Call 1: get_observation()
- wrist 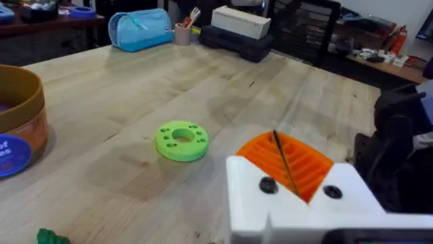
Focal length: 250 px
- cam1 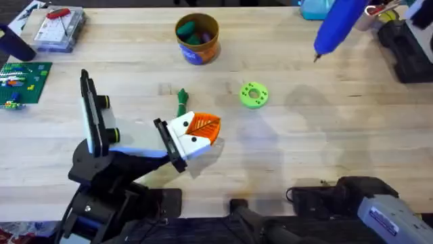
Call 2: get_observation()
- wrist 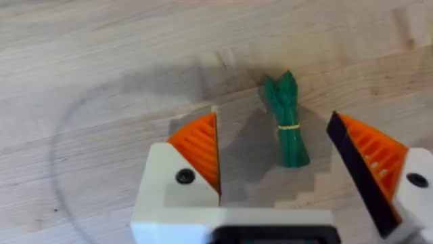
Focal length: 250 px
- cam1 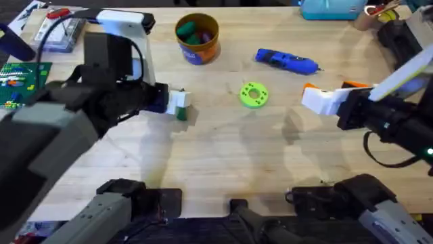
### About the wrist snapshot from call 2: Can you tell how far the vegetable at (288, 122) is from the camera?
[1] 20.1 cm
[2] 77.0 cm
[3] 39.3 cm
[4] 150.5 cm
[1]

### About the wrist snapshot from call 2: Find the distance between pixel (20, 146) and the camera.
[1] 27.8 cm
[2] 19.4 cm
[2]

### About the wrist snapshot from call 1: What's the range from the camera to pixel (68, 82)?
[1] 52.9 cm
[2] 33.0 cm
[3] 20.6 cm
[1]

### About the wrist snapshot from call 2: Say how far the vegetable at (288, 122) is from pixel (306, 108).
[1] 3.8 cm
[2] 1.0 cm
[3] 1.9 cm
[1]

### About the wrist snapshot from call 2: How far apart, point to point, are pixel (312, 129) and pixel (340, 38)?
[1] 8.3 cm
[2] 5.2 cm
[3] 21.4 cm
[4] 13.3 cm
[1]

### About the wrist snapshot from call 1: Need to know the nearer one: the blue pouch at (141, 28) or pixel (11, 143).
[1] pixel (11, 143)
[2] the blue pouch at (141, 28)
[1]

